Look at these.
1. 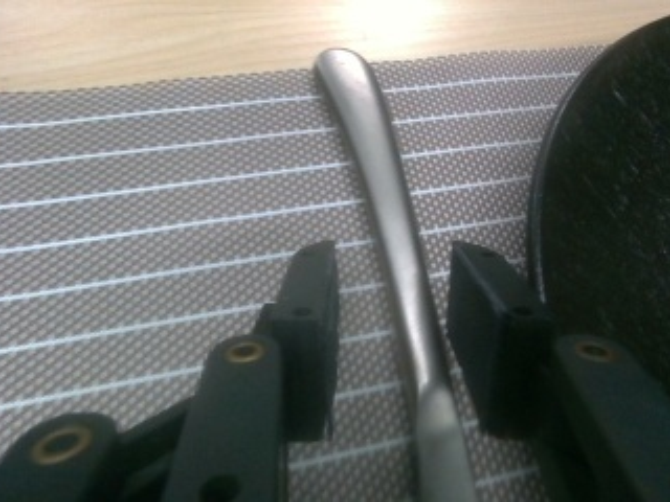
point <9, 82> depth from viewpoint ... 13 centimeters
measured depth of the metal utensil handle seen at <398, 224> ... 12 centimeters
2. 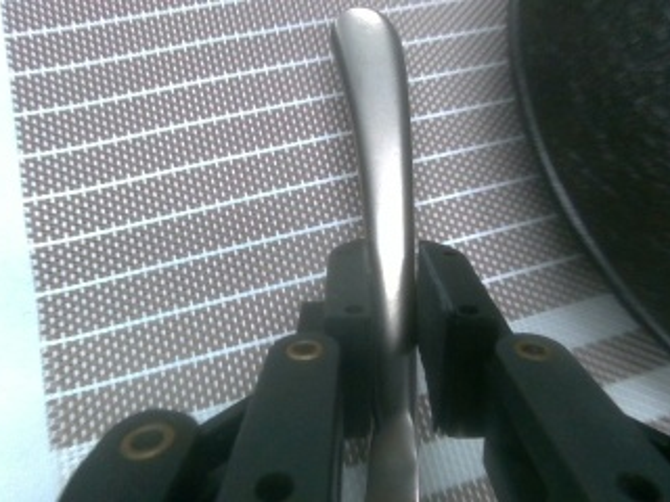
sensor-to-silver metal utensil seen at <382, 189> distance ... 10 centimeters
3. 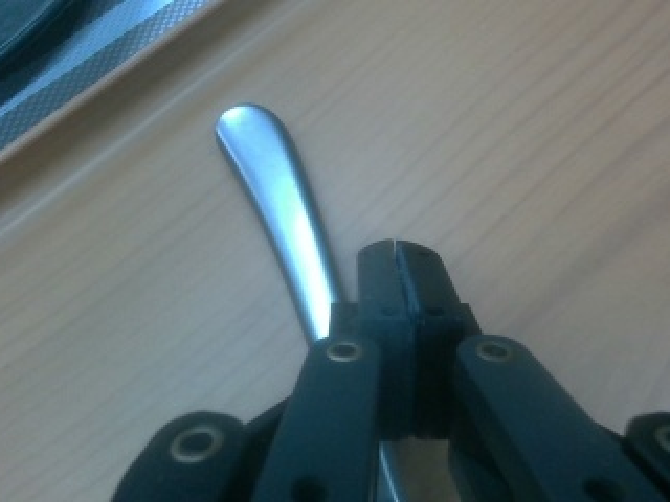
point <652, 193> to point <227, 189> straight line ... 12 centimeters
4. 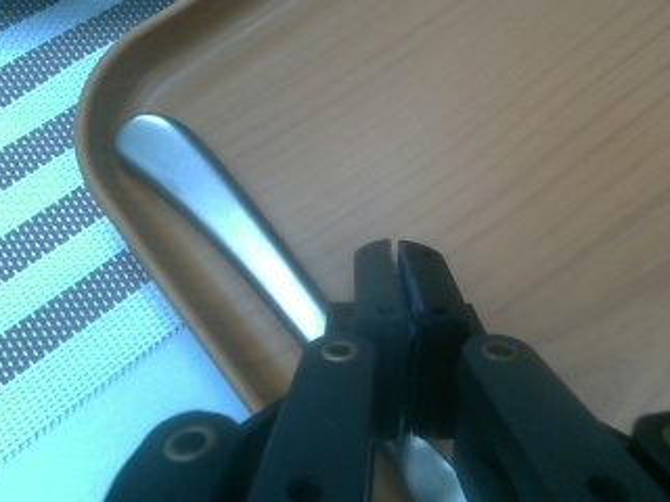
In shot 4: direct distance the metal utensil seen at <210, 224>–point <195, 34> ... 6 centimeters
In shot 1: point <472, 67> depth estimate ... 15 centimeters
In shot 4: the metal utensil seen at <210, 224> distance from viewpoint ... 12 centimeters
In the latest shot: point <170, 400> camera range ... 11 centimeters
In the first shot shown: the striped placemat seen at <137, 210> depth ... 12 centimeters
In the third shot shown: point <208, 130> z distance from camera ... 13 centimeters
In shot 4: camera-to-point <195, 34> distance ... 13 centimeters
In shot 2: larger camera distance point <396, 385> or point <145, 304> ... Point <145, 304>
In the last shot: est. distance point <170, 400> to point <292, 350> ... 3 centimeters
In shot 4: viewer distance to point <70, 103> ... 13 centimeters
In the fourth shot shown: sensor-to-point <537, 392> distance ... 6 centimeters
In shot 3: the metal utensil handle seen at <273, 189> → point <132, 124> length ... 5 centimeters
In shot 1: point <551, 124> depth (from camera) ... 11 centimeters
